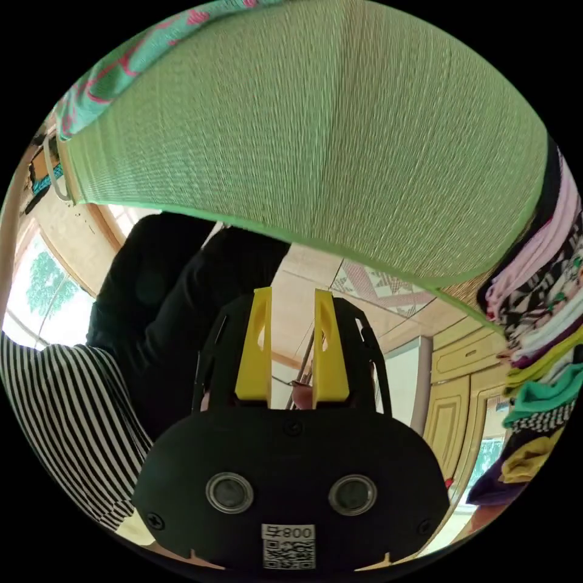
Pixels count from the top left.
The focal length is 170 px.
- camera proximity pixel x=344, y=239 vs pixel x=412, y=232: Pixel x=412, y=232
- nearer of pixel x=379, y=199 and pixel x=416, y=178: Pixel x=416, y=178
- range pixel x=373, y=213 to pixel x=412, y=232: 1.7 in
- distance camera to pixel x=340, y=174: 4.7 in
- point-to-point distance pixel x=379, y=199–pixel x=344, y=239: 2.3 in
